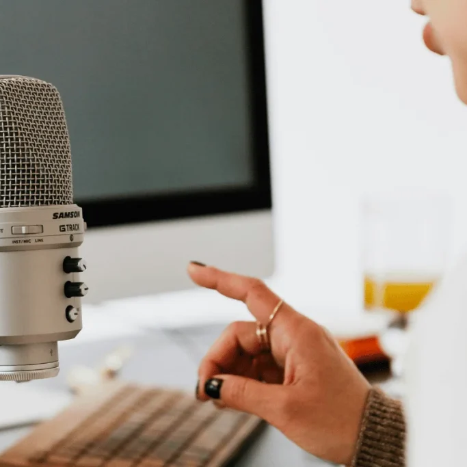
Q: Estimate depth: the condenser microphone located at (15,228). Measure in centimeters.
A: about 74.2 centimetres
